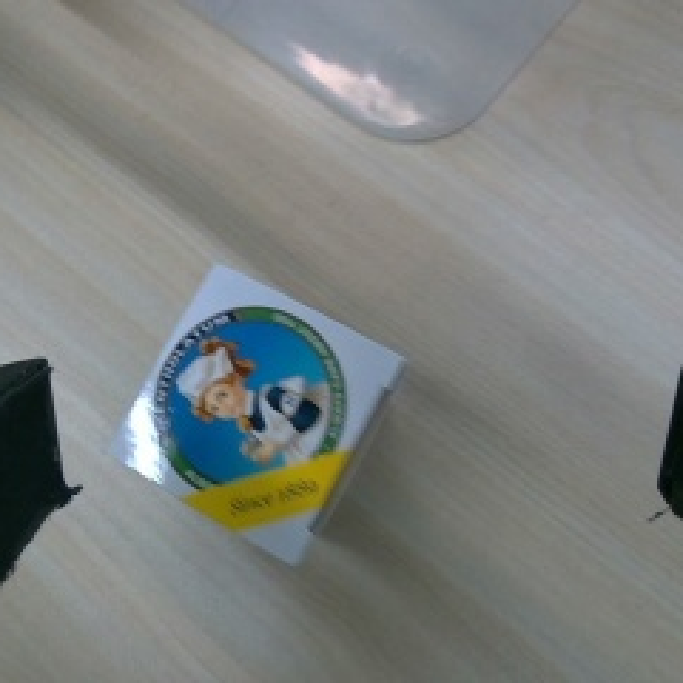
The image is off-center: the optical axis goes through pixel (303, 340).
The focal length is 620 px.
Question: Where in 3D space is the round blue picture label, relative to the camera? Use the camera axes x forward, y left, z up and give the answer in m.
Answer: [0.121, 0.010, -0.009]

